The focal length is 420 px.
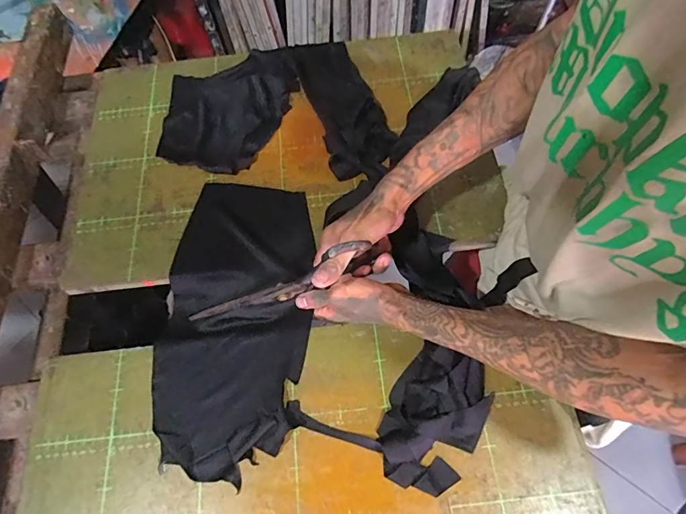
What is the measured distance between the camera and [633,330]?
0.306 metres

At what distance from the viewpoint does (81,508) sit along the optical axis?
17.30 inches

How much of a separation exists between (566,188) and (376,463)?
0.325 metres

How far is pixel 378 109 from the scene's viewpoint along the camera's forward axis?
0.638 metres

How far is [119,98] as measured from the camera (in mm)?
701

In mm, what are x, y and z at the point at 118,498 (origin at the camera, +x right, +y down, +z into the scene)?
(-235, 253, 443)

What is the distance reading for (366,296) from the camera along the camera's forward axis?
1.558 ft

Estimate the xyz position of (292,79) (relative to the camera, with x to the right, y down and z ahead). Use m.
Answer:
(-0.080, -0.280, 0.669)

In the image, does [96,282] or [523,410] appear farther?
[96,282]

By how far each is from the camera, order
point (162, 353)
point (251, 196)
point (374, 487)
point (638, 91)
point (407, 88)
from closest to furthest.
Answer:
point (638, 91), point (374, 487), point (162, 353), point (251, 196), point (407, 88)

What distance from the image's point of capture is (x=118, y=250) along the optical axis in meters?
0.565

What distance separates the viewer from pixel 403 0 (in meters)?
1.434

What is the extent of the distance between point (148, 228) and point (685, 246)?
57.2 centimetres

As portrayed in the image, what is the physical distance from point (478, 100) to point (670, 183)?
26.0cm

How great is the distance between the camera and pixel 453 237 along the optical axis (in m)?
0.549

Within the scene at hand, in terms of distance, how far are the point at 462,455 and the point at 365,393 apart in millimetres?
118

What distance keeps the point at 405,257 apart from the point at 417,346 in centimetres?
11.9

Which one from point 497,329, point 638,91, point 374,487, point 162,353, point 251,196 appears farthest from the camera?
point 251,196

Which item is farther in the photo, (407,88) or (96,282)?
(407,88)

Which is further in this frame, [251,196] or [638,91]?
[251,196]

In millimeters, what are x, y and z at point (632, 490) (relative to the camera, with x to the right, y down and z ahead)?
(828, 667, 1211)

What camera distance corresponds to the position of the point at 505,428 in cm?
45.5

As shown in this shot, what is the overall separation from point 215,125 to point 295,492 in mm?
502
